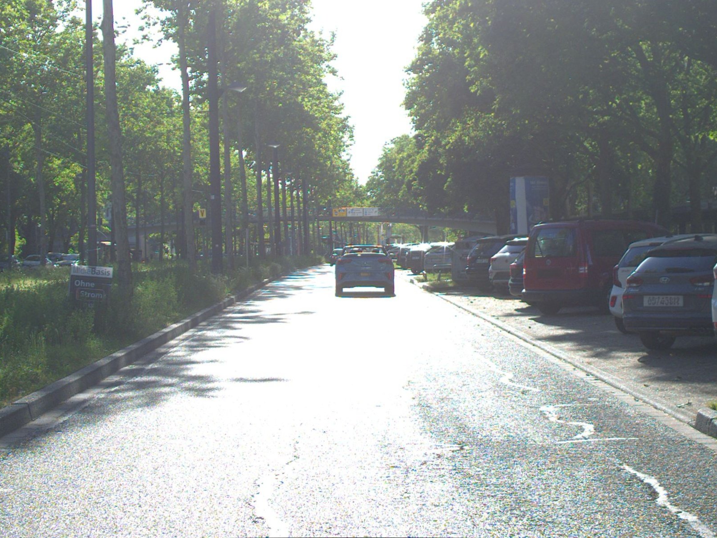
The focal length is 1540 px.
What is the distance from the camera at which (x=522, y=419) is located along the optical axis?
43.6ft

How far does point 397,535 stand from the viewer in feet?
26.7

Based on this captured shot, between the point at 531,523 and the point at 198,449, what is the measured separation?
348 centimetres

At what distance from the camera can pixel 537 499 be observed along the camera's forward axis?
9273 mm

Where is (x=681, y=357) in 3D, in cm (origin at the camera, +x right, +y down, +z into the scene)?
(399, 108, 1900)

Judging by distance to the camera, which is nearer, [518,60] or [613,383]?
[613,383]

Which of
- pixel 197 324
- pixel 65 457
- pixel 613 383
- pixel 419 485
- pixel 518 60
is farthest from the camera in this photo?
pixel 518 60

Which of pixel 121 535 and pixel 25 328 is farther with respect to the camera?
pixel 25 328

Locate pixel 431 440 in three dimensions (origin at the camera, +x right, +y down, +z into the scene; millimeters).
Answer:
(564, 1315, 11894)

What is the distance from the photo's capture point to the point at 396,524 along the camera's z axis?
836 cm

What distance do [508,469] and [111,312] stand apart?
1206cm

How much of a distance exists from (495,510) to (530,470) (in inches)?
64.2

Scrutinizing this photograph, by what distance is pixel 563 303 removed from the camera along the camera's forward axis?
29948 millimetres

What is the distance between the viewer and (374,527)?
8.44 meters

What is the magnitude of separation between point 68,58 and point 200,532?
7157 cm

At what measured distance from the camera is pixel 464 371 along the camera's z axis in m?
18.0

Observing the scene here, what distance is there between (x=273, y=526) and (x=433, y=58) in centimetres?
5810

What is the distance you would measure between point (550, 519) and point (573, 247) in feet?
69.1

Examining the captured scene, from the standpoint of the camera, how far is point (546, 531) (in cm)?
829

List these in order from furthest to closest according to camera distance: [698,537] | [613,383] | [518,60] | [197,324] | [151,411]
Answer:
1. [518,60]
2. [197,324]
3. [613,383]
4. [151,411]
5. [698,537]

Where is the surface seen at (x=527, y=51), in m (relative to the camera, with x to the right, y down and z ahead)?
(4.31, -5.50, 39.12)

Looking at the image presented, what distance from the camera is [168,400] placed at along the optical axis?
14.8 m

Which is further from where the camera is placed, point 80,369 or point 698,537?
point 80,369
